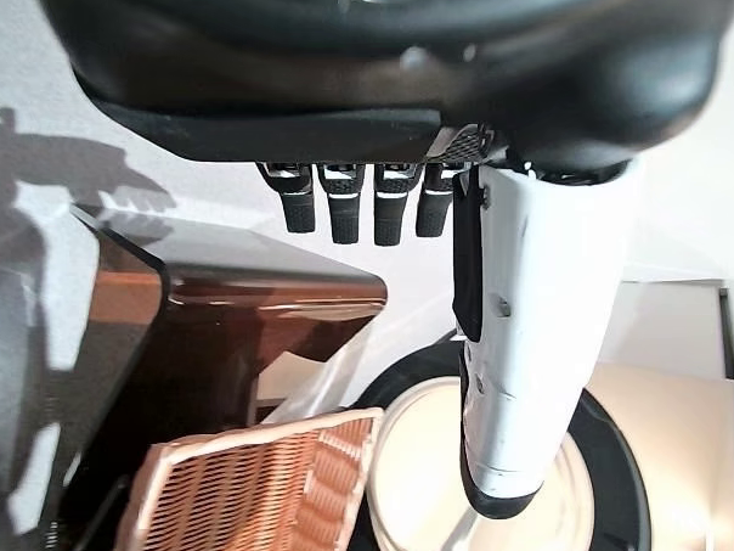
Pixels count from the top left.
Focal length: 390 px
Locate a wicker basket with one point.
x=252, y=494

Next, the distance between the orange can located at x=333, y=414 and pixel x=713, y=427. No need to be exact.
I can't spot any orange can.

